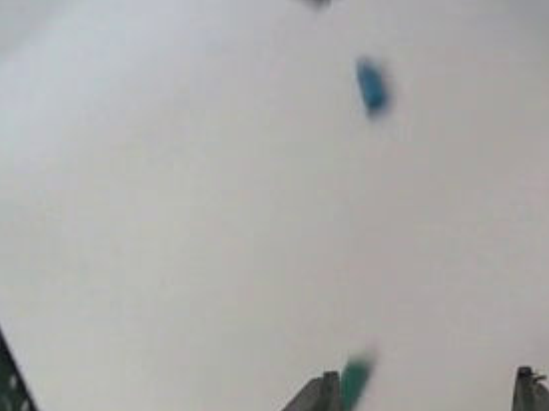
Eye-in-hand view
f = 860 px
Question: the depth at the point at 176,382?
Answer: 18.2 in

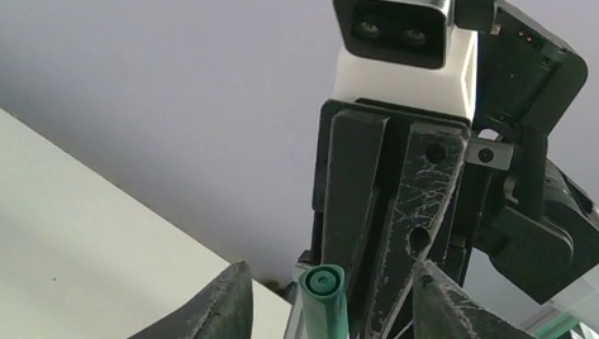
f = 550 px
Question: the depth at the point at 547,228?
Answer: 11.0 in

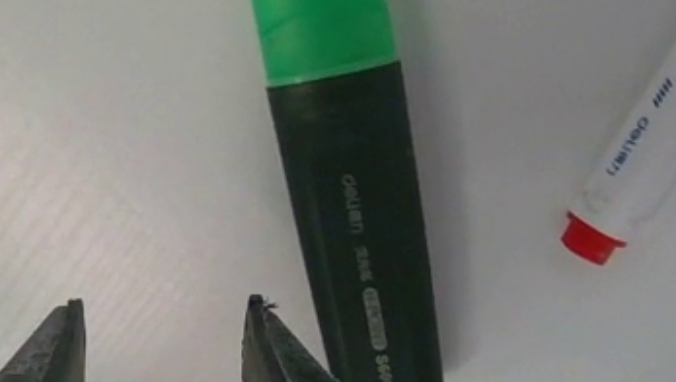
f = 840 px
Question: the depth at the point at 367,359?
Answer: 7.2 in

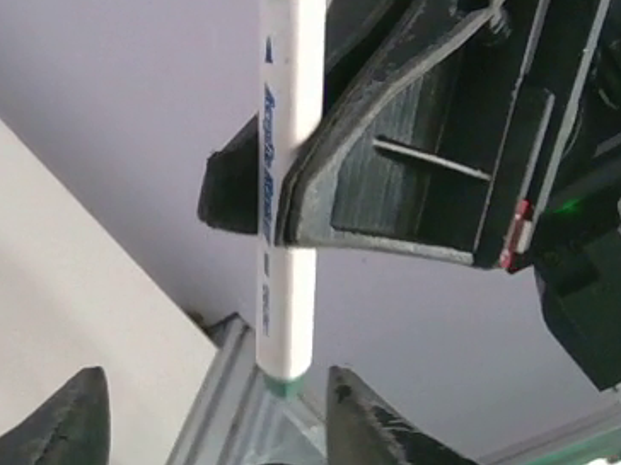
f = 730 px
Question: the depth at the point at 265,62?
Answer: 5.8 in

